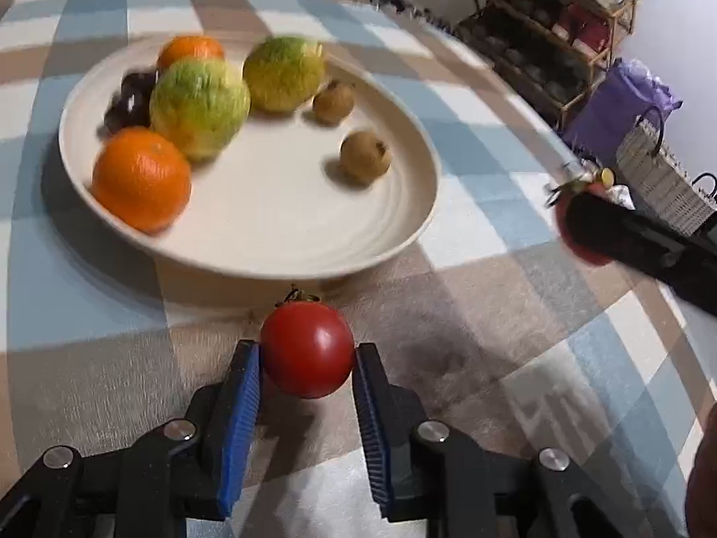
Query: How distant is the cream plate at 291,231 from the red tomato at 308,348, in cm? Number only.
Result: 8.2
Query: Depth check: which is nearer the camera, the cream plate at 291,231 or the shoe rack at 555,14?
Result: cream plate
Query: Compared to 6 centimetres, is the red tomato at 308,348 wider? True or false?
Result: False
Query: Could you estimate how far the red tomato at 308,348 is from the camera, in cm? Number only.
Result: 11.4
